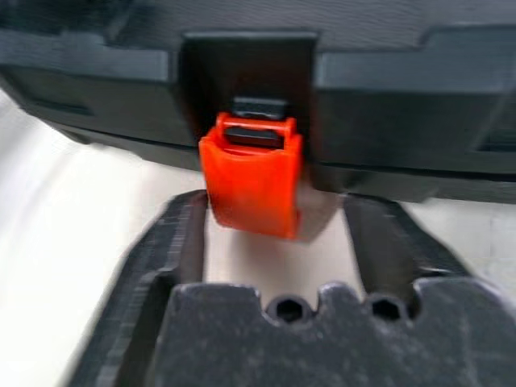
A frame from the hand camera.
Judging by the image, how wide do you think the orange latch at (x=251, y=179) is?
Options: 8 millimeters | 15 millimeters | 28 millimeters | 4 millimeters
28 millimeters

